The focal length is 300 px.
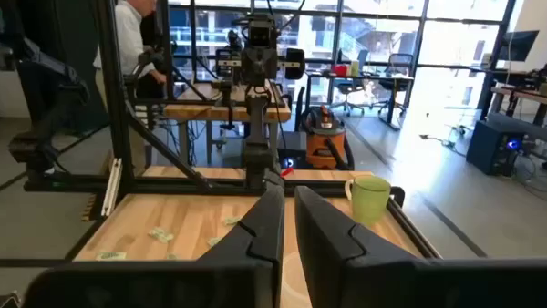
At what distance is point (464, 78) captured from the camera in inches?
174.42

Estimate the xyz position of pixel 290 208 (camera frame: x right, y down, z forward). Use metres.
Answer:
(0.044, 0.144, 0.794)

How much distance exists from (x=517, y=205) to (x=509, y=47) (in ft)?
7.055

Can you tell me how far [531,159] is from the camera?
3170mm

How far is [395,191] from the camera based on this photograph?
839 millimetres

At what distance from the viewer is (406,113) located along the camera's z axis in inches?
184.41

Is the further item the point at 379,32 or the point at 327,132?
the point at 379,32

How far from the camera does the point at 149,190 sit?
823 mm

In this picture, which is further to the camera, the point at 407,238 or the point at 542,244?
the point at 542,244

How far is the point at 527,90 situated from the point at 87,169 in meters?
4.504

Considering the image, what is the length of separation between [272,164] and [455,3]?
4.658 meters

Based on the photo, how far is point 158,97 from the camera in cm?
180.7

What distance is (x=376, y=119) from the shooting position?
5.038 metres

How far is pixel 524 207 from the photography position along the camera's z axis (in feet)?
8.300

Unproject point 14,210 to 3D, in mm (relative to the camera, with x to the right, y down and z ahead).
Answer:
(-1896, 417, 2106)

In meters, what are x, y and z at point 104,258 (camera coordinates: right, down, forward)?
(-0.336, 0.207, 0.579)

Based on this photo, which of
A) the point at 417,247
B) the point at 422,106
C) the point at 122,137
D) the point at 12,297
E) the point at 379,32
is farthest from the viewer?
the point at 422,106

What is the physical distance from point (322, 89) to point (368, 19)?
1161mm

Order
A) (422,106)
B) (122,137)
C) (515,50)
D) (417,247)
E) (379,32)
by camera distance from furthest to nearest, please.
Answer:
(422,106), (379,32), (515,50), (122,137), (417,247)

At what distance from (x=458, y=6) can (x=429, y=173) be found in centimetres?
265.2

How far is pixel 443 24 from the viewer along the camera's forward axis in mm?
4211

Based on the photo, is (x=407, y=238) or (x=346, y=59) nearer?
(x=407, y=238)

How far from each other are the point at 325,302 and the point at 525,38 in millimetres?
4627
